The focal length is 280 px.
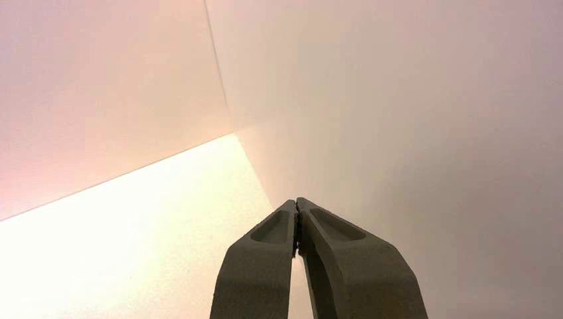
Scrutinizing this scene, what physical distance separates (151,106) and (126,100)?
44 millimetres

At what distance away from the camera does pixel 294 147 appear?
0.38 metres

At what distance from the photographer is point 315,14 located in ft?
0.79

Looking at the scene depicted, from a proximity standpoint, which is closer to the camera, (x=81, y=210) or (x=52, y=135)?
(x=52, y=135)

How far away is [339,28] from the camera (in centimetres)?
21.8

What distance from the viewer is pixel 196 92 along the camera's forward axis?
0.54m

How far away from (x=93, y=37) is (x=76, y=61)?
0.151 ft

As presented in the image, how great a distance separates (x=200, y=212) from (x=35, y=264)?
304 millimetres

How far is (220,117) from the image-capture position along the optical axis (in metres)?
0.62

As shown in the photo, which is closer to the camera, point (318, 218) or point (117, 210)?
point (318, 218)

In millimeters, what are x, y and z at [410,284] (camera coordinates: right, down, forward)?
(33, 32, 71)

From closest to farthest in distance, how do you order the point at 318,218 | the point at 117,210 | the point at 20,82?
the point at 318,218, the point at 20,82, the point at 117,210

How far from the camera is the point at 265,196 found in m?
0.59

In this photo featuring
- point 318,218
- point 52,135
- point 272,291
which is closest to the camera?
point 272,291

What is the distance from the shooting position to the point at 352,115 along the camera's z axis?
9.58 inches

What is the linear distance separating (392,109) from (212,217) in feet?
1.47

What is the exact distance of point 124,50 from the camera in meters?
0.42

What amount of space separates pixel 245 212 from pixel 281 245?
1.614 ft

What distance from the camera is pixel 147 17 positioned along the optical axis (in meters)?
0.40

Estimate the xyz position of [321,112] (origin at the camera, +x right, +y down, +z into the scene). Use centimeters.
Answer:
(4.2, -4.6, 28.6)

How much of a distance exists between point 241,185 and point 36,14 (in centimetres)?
40.8

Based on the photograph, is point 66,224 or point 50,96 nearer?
point 50,96

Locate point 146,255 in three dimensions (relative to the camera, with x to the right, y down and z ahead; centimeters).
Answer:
(-24.8, 18.1, 52.1)
